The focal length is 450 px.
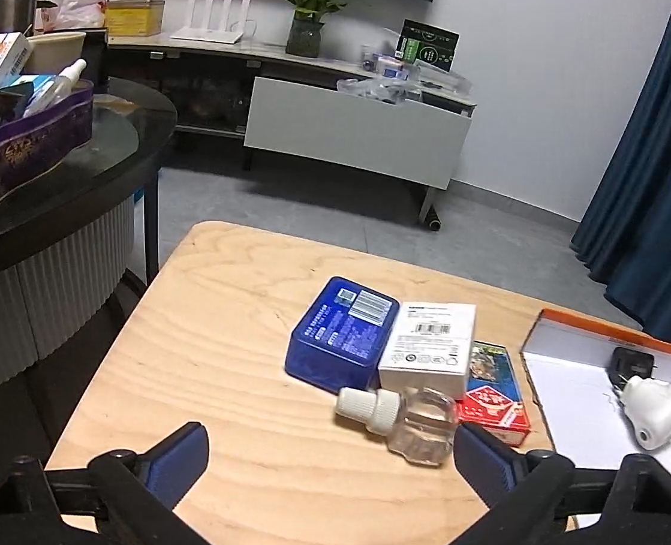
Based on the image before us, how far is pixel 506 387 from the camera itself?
307 millimetres

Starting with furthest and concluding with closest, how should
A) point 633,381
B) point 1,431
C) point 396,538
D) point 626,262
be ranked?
point 626,262, point 1,431, point 633,381, point 396,538

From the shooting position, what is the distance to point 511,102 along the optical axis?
5.183 ft

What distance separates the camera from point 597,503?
0.081 m

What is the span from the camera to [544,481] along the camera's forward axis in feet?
0.260

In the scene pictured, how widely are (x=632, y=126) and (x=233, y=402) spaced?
1815mm

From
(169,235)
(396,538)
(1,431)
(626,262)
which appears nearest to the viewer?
(396,538)

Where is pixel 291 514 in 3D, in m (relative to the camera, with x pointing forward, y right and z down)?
(0.210, -0.023, 0.127)

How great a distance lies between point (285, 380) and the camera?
291 mm

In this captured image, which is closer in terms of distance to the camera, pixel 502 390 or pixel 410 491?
pixel 410 491

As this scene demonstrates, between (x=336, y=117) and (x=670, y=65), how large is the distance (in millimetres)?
1298

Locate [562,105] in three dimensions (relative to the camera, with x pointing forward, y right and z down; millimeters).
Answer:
(1546, 903, -694)

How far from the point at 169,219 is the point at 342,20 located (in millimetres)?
955

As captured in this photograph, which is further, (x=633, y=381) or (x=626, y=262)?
(x=626, y=262)

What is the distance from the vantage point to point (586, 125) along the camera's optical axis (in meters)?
1.567

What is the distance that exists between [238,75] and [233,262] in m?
1.075

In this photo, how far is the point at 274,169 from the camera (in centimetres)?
158.0

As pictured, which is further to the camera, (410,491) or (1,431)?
(1,431)

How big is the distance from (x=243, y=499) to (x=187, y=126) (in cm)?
131.4

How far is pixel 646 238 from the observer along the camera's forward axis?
1.301 m

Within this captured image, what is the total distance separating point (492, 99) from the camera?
1.584 m

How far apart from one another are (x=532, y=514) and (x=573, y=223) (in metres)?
2.062

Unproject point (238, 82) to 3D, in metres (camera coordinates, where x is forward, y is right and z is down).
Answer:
(1.270, -0.292, -0.592)
